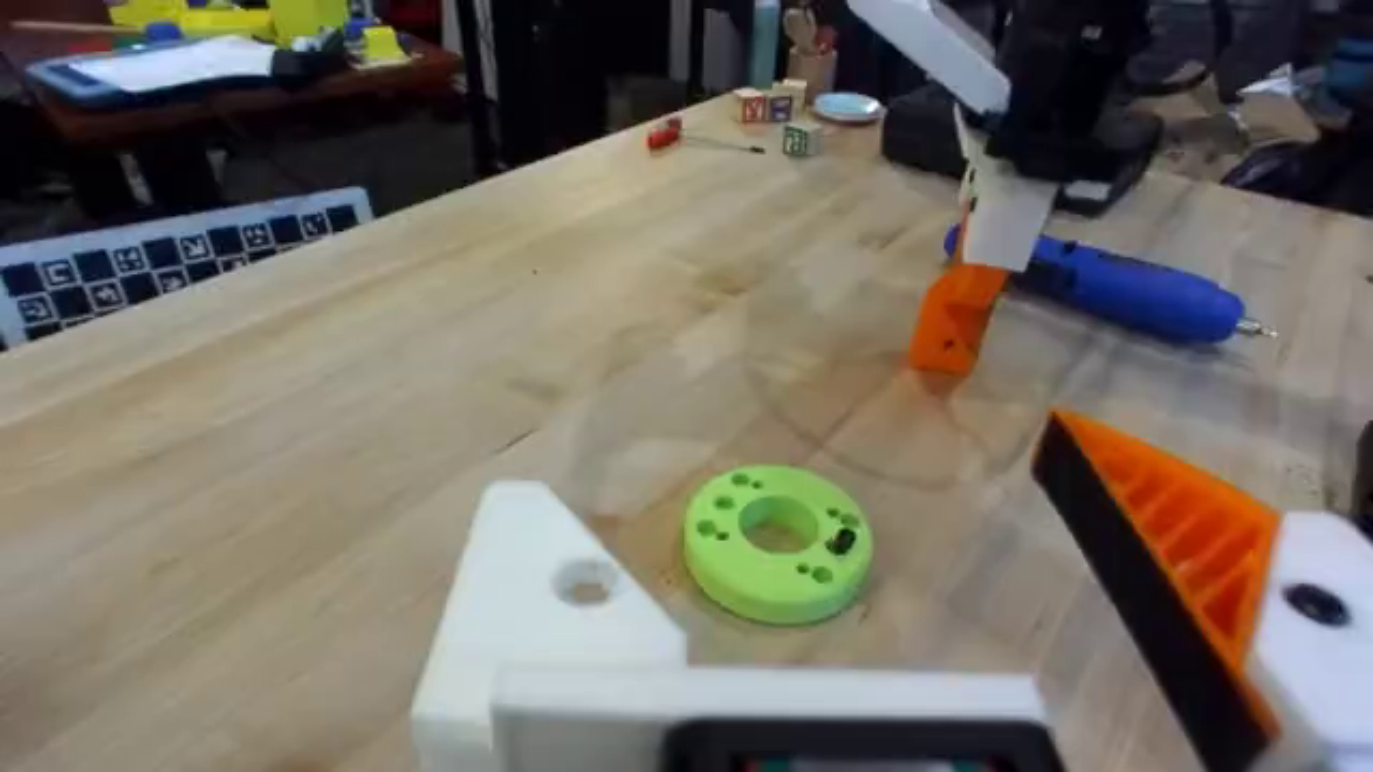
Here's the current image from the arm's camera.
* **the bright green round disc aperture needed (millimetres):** 86
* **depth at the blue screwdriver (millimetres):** 535
